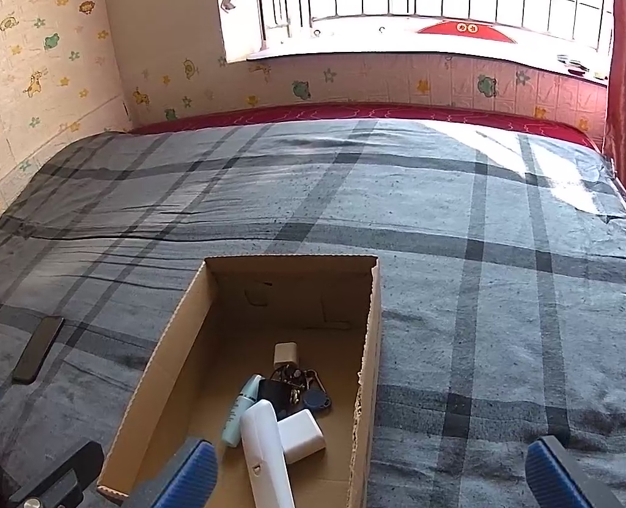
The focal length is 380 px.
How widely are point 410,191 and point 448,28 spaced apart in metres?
1.426

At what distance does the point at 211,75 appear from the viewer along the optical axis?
149.6 centimetres

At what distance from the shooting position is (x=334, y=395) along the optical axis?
1.300 feet

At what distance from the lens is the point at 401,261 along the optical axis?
56.5 cm

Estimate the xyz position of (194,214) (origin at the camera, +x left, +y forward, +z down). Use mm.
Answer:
(262, 803, -94)

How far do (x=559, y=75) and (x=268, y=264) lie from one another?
4.098 ft

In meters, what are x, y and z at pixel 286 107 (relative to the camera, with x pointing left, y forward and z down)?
(0.123, 1.455, -0.602)

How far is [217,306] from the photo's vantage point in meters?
0.478

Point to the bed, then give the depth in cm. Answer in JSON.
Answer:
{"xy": [534, 305], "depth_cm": 45.1}

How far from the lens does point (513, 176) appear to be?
0.735 metres

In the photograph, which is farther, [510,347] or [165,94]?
[165,94]

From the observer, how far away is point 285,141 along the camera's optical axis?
0.996 metres

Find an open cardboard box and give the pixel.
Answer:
(369, 372)

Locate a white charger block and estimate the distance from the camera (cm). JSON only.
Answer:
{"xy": [303, 436], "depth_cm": 33.4}

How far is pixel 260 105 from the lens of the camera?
59.91 inches

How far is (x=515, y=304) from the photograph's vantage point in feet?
1.501

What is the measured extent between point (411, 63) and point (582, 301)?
3.585ft

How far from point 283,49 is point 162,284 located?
1230 millimetres

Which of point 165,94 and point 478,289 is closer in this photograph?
point 478,289

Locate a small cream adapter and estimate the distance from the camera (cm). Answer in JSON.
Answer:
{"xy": [287, 355], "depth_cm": 42.3}

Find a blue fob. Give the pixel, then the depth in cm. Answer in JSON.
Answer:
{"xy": [316, 400], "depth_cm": 38.6}

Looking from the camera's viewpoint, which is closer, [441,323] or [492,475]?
[492,475]

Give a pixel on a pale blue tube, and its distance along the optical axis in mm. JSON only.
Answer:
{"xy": [241, 410], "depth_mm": 373}
